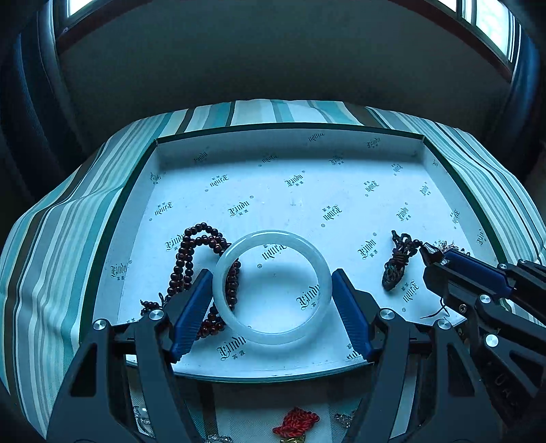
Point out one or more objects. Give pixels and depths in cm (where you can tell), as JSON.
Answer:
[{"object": "white bangle", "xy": [271, 286]}, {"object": "box", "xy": [113, 218], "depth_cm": 13.2}, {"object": "red knotted ornament", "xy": [296, 423]}, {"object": "dark red bead strand", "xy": [198, 266]}]

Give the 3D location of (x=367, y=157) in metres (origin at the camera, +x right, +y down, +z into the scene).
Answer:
(0.111, -0.075, 0.222)

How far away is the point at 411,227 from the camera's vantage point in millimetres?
162

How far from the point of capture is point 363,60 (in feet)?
1.489

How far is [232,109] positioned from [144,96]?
40.5 cm

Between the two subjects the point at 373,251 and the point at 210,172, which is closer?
the point at 373,251

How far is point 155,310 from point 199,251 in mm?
78

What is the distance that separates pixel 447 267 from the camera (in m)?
0.094

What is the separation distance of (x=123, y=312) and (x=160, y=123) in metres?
0.353

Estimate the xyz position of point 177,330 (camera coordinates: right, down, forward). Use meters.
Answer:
(-0.037, 0.043, 0.068)

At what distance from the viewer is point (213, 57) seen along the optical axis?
437 mm

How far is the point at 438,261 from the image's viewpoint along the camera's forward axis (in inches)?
3.98

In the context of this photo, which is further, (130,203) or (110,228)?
(130,203)

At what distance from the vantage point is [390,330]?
0.063 meters

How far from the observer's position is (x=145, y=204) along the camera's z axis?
0.177m

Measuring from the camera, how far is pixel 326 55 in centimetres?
45.2

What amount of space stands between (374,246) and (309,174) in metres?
0.094
